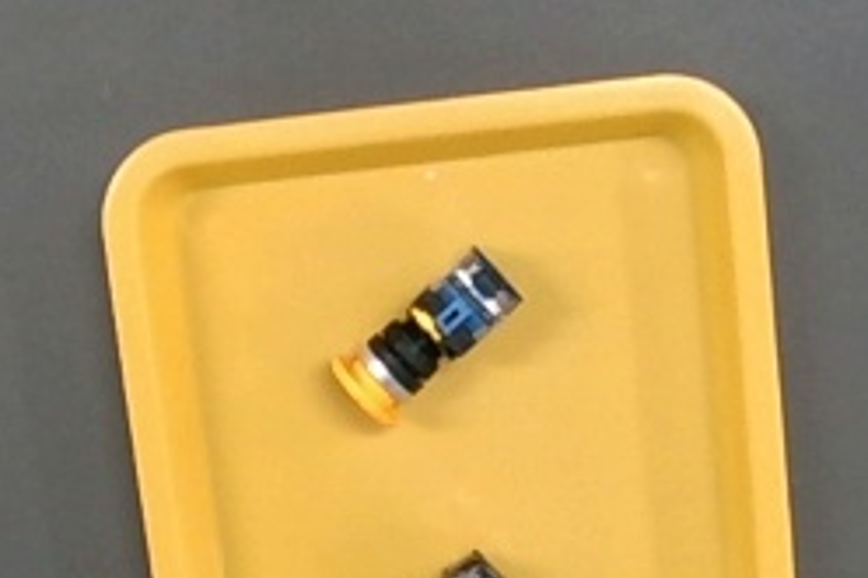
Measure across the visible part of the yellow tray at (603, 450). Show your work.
Real size ≈ 26.4 cm
Edges: (149, 526), (783, 461)
Size in the image = √((783 − 149)² + (526 − 461)²) = 637 px
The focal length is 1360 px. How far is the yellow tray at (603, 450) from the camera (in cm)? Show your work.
Distance = focal length × real size / size in the image = 1360 × 26.4 / 637 = 56.4 cm
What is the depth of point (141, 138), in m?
0.574
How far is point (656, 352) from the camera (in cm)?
57.6
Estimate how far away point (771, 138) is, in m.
0.563
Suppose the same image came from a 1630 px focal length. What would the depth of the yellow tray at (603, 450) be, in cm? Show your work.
Distance = focal length × real size / size in the image = 1630 × 26.4 / 637 = 67.6 cm
